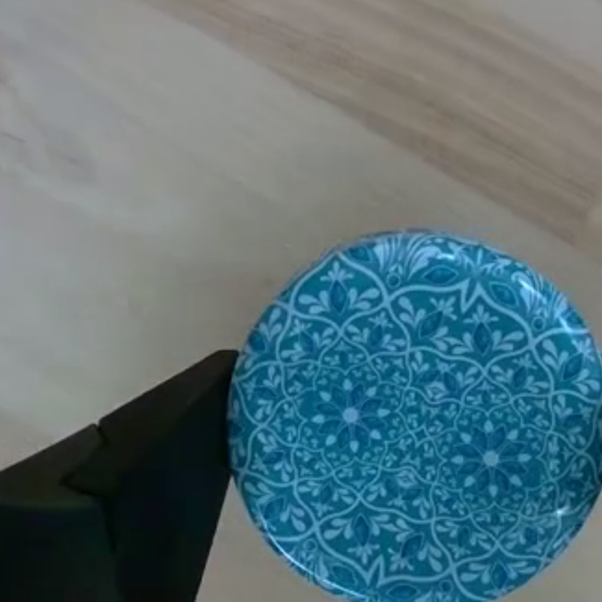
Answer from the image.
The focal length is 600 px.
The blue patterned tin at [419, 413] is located 2 cm from the end effector's fingertips.
